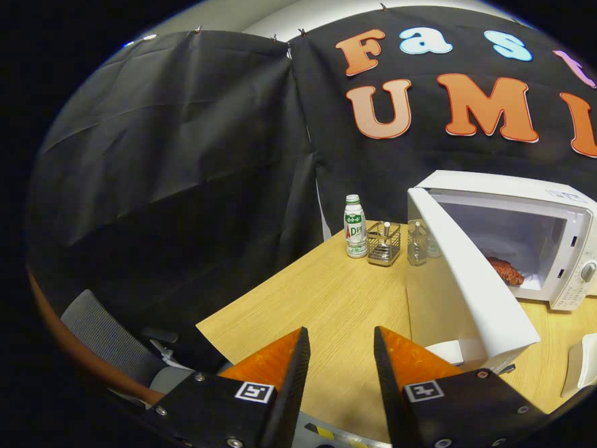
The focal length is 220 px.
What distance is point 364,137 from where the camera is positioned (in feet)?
2.885

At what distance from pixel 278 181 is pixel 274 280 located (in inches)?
22.95

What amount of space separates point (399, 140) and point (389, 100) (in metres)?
0.206

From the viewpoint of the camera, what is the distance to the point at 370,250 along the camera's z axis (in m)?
0.606

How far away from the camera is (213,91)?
70.0cm

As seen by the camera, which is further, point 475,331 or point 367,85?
point 367,85

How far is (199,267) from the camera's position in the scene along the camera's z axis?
0.802 m

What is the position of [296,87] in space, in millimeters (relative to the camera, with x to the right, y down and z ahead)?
(-53, -811, 948)

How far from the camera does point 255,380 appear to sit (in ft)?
0.246

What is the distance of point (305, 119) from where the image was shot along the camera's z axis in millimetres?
1035

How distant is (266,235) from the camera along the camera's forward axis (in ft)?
3.299

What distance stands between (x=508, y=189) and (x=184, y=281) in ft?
3.351

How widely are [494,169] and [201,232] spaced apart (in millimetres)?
1118

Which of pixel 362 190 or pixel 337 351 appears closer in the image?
pixel 337 351

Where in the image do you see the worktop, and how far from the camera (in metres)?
(334, 305), 0.438 metres

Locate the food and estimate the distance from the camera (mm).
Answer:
(505, 270), 280 mm

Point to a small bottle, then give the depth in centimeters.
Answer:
[355, 227], 60.5 centimeters

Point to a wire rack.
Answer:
(384, 244)

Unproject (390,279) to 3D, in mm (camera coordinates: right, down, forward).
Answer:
(217, 153, 482)

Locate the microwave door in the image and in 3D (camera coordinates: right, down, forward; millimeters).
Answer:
(476,284), at (116, 45, 106)

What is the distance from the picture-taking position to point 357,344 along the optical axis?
0.316m

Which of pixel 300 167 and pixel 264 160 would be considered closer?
pixel 264 160
